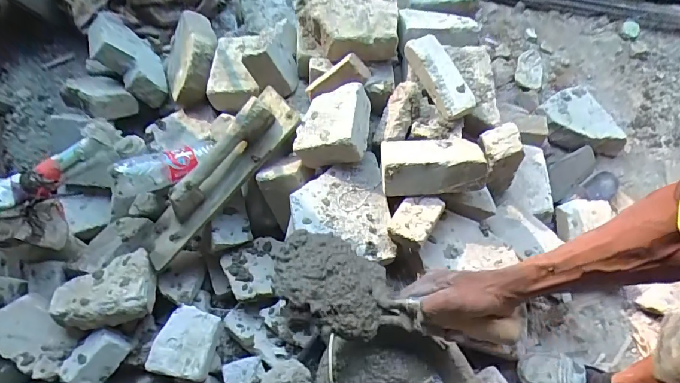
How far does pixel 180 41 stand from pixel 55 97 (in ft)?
1.578

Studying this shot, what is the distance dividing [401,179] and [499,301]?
0.387 meters

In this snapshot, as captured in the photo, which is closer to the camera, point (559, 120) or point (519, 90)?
point (559, 120)

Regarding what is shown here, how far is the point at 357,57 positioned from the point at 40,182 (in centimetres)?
73.4

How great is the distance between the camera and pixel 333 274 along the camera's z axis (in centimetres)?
51.6

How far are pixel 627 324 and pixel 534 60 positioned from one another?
0.850 metres

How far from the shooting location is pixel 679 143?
1315 millimetres

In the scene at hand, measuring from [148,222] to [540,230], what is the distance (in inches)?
38.75

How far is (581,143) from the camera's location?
130.6 centimetres

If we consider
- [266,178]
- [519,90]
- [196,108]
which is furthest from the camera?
[519,90]

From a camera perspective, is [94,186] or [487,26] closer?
[94,186]

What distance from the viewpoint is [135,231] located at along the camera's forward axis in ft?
3.654

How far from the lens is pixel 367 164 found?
3.012ft

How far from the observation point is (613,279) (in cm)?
43.8

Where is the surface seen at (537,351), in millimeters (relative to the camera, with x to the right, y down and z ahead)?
(461, 373, 1020)

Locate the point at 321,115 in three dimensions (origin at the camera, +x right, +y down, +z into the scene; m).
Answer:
(-0.039, -0.156, 0.901)

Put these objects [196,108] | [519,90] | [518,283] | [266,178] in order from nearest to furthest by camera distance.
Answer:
[518,283] < [266,178] < [196,108] < [519,90]

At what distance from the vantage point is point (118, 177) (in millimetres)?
958

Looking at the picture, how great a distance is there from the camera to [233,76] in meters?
1.091

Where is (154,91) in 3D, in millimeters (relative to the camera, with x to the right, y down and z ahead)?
(-546, -294, 1288)

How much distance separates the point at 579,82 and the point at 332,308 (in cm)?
128.8

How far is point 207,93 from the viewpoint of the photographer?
1076mm

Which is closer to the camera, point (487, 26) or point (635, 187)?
point (635, 187)
